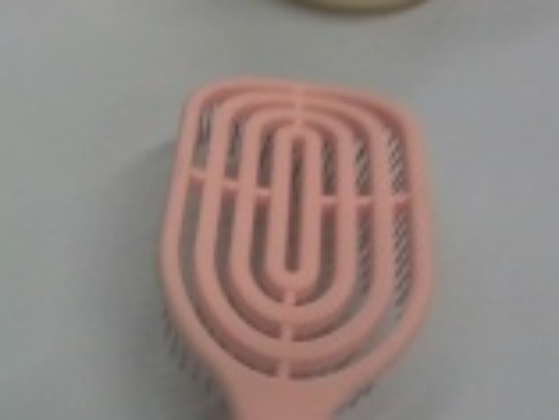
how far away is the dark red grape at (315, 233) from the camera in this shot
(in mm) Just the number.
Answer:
dark red grape not visible
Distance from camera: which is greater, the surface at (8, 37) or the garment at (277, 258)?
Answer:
garment not visible
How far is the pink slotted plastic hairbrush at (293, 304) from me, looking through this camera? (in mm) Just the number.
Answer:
201
